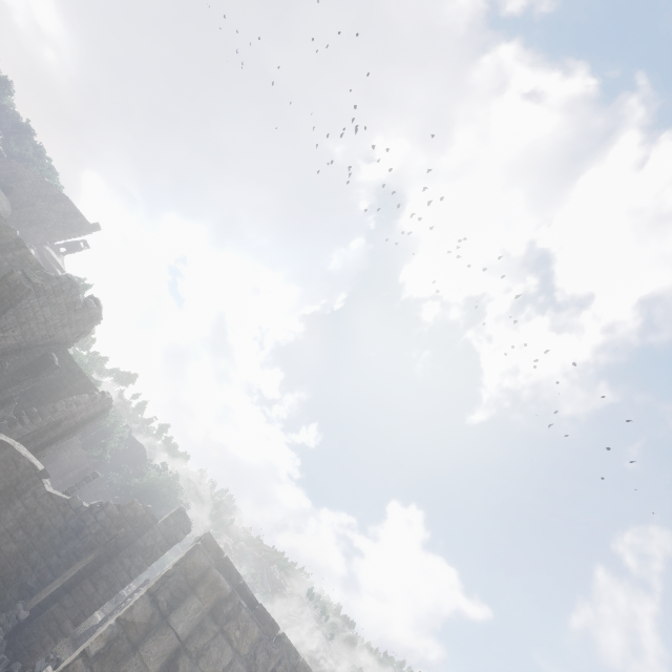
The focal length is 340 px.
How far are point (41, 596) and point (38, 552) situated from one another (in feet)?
7.97

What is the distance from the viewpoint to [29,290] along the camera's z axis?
11.3 metres

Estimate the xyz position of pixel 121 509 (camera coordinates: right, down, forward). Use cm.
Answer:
(-1021, 826, 1597)

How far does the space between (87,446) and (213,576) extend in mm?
46965

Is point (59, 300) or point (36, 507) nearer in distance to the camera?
point (59, 300)

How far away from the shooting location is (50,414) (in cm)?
1981

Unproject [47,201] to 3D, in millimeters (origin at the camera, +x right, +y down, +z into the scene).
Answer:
(-42489, -19890, 49531)

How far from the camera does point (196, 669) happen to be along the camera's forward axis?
22.5ft

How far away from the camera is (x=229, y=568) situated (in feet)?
26.1

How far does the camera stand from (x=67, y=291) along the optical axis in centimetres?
1271

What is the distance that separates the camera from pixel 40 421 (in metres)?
19.7

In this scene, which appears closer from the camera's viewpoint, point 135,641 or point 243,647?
point 135,641

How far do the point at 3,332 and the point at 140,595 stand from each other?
11.1 m

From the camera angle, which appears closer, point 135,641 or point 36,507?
point 135,641

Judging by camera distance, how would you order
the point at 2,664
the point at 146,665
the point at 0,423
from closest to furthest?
the point at 146,665, the point at 2,664, the point at 0,423

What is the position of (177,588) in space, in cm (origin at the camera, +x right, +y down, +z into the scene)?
(-347, 554, 737)

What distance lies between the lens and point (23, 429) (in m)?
19.1

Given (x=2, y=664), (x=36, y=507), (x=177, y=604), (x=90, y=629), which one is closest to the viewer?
(x=177, y=604)

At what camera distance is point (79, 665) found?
6.24 meters

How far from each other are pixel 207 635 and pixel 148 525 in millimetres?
11319

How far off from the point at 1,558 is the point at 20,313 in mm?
10093

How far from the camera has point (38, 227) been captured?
49.1 metres

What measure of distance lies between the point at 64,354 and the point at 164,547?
18.5m
